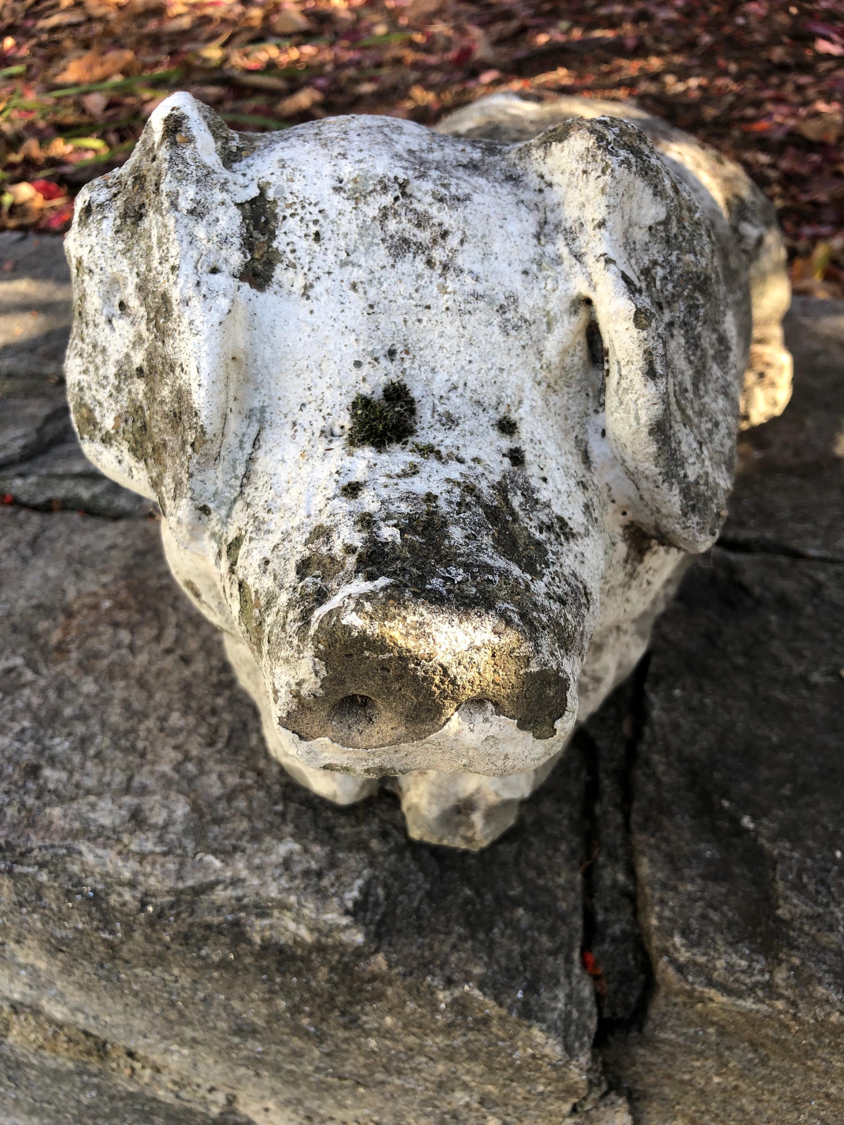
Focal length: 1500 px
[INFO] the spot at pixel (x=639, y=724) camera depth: 718 mm
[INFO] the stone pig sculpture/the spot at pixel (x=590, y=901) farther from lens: the spot at pixel (x=590, y=901)
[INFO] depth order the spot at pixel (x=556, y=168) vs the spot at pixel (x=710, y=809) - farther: the spot at pixel (x=710, y=809)
